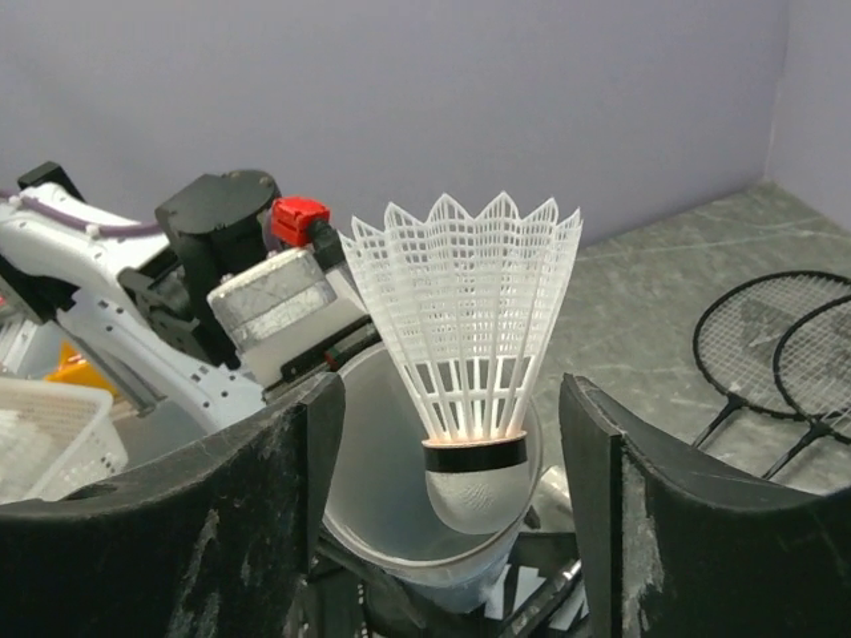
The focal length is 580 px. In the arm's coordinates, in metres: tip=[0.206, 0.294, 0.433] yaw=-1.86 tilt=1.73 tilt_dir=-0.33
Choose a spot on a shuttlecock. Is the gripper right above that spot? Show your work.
Shuttlecock: at (460, 275)
Going straight down, the gripper lands at: (452, 391)
Offset right in the picture ≈ 0.009 m
Offset up in the picture ≈ 0.015 m
Picture right, in the arm's axes = (cos(yaw), sin(yaw)) = (cos(-1.86), sin(-1.86)) = (-0.285, -0.958)
Picture up, in the arm's axes = (-sin(yaw), cos(yaw)) = (0.958, -0.285)
Move = offset right × picture right + offset up × picture up = 0.009 × (-0.285, -0.958) + 0.015 × (0.958, -0.285) = (0.012, -0.013) m
Target = tip + move = (0.206, 0.294) + (0.012, -0.013) = (0.218, 0.281) m
Distance to move = √(0.012² + (-0.013)²) = 0.018 m
Lined up (within 0.02 m)? 0.018 < 0.02, so yes
